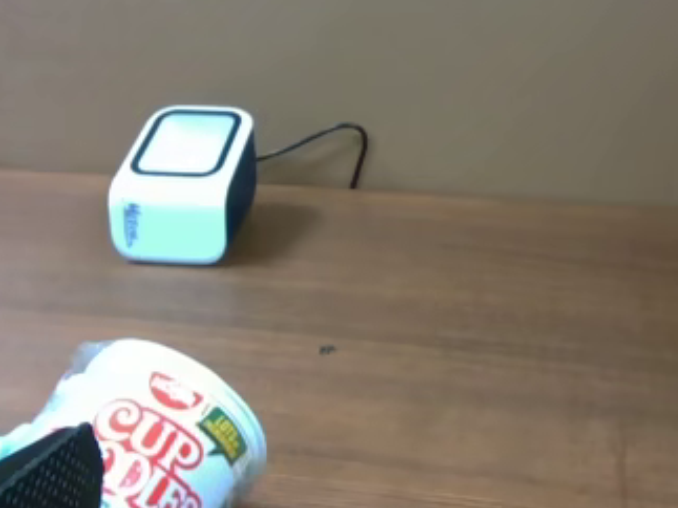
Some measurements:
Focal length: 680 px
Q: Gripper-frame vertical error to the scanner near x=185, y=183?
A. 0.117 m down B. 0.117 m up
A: A
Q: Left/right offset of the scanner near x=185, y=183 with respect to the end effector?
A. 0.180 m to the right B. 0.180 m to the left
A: B
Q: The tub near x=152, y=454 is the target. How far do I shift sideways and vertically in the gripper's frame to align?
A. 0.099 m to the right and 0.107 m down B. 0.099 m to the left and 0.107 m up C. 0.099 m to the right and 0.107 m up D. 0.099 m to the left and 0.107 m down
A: D
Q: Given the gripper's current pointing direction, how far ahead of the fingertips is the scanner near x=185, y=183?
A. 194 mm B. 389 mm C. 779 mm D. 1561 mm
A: B
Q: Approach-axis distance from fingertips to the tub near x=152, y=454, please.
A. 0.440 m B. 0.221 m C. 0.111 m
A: C
